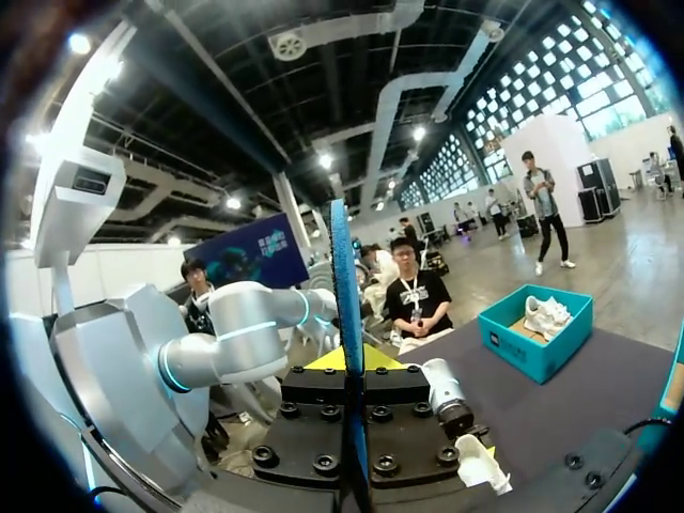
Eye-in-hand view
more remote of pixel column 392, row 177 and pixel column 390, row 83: pixel column 392, row 177
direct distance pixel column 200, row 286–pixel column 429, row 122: 23.7 feet
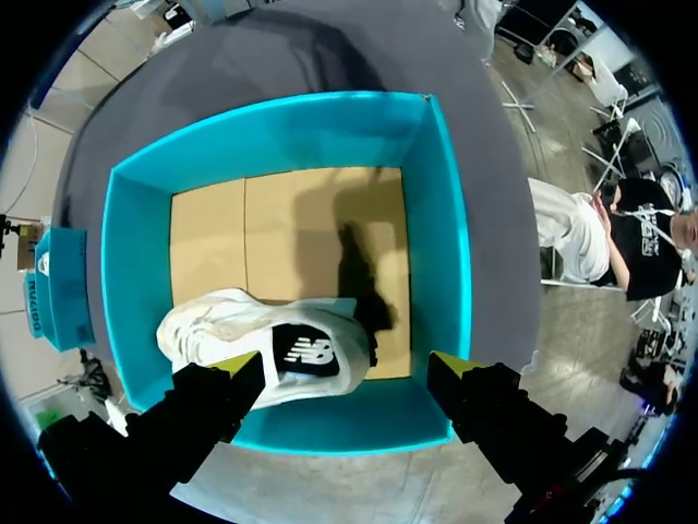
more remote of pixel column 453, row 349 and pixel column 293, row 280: pixel column 293, row 280
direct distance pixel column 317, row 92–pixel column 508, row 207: 1.2 feet
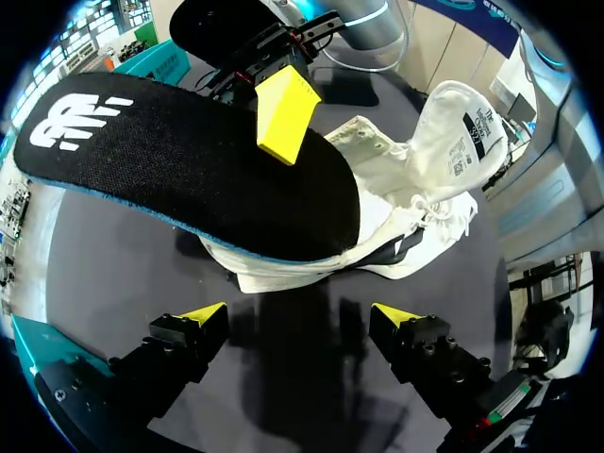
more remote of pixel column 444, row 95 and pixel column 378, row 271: pixel column 378, row 271
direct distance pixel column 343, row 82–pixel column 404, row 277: 1.4 feet
